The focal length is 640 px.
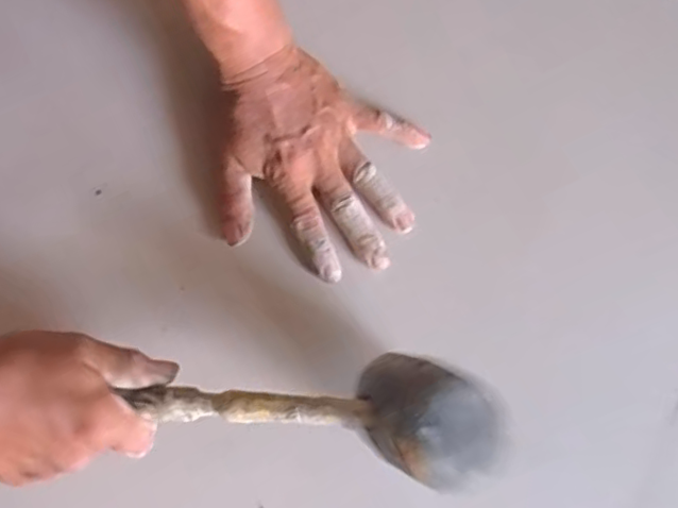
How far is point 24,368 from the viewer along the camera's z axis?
0.31m

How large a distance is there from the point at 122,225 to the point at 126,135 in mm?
62

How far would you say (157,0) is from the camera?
0.42 metres

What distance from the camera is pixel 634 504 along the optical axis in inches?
18.73

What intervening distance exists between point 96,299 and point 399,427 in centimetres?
20.4

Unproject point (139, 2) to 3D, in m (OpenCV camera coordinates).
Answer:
(-0.138, -0.176, 0.417)

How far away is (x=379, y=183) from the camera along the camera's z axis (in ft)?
1.44

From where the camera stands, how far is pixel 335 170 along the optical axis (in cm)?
42.5

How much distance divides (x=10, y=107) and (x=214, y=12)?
171 millimetres

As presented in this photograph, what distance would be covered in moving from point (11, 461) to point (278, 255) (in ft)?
0.67

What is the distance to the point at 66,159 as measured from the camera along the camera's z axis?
40.5 centimetres

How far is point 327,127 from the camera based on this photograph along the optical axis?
419 mm

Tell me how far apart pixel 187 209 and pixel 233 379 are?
0.11 metres

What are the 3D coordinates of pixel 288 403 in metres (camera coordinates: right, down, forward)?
(-0.030, 0.080, 0.361)

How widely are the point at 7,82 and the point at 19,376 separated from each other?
0.721 ft

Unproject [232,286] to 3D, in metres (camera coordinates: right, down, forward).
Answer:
(-0.072, 0.021, 0.425)

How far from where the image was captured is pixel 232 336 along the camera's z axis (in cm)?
42.0

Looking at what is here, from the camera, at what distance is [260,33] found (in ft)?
1.24
